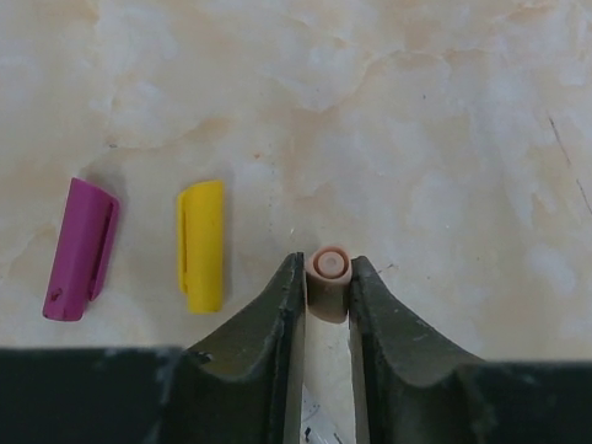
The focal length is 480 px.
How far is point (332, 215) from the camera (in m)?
0.172
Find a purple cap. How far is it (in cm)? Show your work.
Pixel: (90, 222)
Endpoints: (68, 320), (97, 187)
Apparent span = √((97 - 68)² + (320 - 187)²) = 136 px
Physical span ≈ 4.1 cm
Depth = focal length · physical span / apparent span = 480 · 4.1 / 136 = 14.5 cm
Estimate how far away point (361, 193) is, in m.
0.175
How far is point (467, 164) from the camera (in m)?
0.187
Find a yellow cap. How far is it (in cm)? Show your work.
Pixel: (202, 203)
Endpoints: (200, 183), (200, 313)
Apparent span = 313 - 183 = 130 px
Physical span ≈ 4.1 cm
Depth = focal length · physical span / apparent span = 480 · 4.1 / 130 = 15.1 cm
